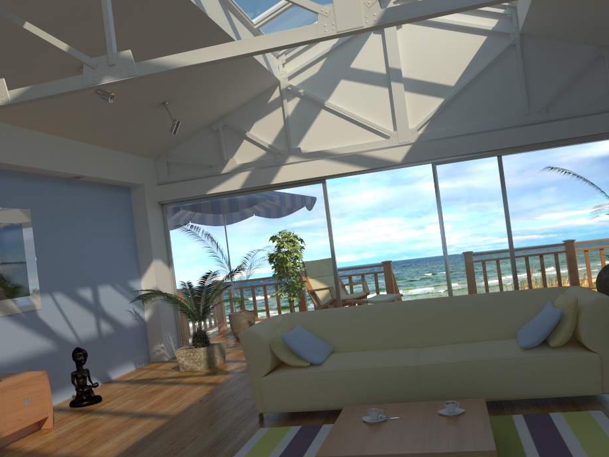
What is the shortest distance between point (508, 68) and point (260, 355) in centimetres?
456

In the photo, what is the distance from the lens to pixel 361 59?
23.1ft

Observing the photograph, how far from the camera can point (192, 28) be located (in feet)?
16.9

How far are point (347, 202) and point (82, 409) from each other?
9.17m

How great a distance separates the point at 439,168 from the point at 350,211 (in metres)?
6.77

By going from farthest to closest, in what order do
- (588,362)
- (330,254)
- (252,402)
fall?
1. (330,254)
2. (252,402)
3. (588,362)

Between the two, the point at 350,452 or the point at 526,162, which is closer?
the point at 350,452

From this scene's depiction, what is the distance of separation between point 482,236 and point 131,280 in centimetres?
417

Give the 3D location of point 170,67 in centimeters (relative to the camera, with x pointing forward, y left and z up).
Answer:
(327, 75, 90)

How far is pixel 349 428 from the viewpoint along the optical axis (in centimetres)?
301

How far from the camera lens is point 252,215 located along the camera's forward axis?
24.2ft

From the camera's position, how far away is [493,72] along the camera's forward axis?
6691mm

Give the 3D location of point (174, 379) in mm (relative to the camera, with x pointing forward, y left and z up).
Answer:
(5982, 1328, -1546)

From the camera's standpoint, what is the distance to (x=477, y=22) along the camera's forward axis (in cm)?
673

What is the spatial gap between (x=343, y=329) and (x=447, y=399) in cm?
107

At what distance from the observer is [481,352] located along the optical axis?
3.77m

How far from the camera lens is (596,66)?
21.1 feet

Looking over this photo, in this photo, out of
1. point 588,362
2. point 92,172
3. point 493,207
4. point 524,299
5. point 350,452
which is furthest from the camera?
point 493,207

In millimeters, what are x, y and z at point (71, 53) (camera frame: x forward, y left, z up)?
(3410, 1348, 1015)

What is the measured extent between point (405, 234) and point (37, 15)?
10379mm

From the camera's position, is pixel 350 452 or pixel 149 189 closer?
pixel 350 452

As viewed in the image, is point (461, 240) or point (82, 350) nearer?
point (82, 350)

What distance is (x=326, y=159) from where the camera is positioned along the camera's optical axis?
7.04 metres
